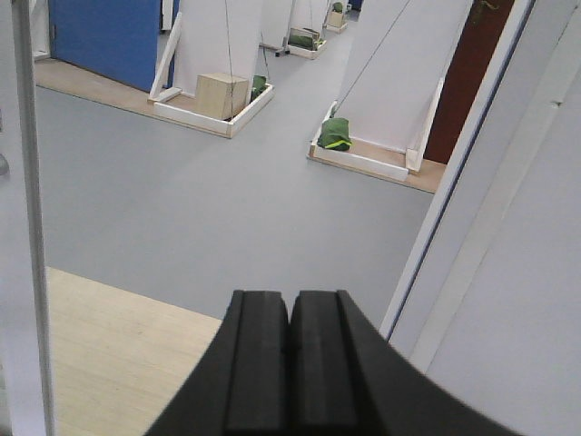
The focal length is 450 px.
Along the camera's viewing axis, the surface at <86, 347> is 125 centimeters out.
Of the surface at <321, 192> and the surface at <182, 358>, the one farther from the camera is the surface at <321, 192>.
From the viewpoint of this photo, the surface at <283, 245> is 188 centimeters away.
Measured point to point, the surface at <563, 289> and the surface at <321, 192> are 188 centimeters apart.
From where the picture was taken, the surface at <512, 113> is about 44 centimeters away.
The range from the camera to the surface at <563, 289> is 51 centimeters.
